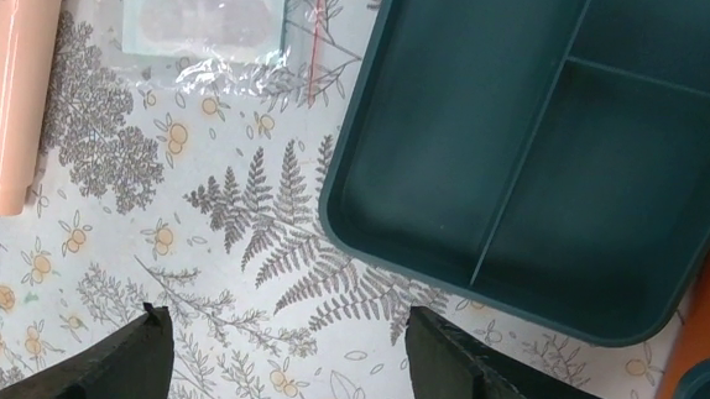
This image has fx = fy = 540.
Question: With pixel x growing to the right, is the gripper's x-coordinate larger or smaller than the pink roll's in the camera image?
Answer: Larger.

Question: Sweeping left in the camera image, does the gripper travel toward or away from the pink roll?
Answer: Toward.

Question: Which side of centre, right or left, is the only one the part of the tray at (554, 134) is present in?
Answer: Right.

